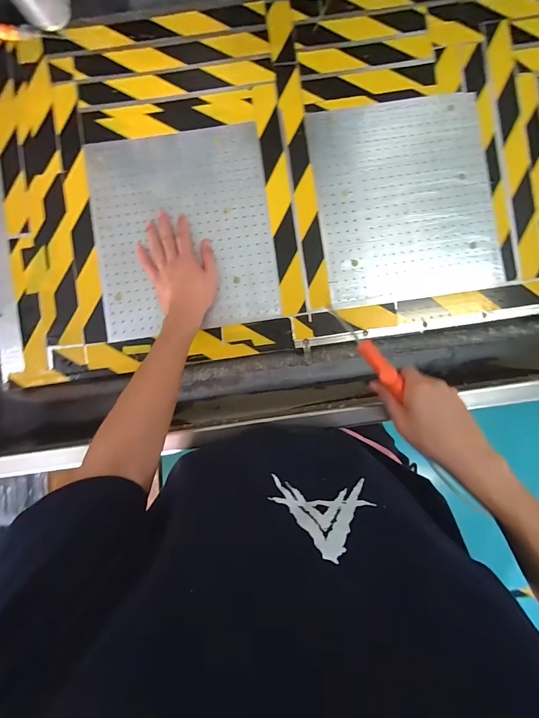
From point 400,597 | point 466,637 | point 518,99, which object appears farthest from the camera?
point 518,99

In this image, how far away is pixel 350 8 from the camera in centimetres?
50.8

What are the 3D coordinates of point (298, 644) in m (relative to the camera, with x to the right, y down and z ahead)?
(0.038, 0.359, 0.482)

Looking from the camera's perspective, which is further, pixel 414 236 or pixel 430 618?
pixel 414 236

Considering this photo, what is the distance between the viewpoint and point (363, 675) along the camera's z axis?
17.91 inches

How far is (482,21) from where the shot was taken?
0.506m

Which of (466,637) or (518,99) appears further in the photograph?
(518,99)

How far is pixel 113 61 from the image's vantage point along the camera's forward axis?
52.0 cm

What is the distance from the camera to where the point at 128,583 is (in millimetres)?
303

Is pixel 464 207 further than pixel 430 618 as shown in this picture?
Yes

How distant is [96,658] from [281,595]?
286 millimetres

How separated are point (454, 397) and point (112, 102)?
0.681 meters

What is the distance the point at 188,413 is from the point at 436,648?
0.545m

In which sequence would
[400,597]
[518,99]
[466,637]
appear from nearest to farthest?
[466,637]
[400,597]
[518,99]

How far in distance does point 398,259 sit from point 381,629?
1.680 ft

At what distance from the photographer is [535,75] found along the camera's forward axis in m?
0.510

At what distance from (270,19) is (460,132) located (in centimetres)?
36.8

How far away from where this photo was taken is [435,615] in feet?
1.426

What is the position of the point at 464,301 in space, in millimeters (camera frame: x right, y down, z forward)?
(324, -101, 551)

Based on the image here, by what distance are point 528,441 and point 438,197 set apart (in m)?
1.580

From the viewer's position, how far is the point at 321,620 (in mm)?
487

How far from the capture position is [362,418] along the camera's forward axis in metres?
0.524

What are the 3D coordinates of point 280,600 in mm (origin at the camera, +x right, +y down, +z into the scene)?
(16, 320, 502)
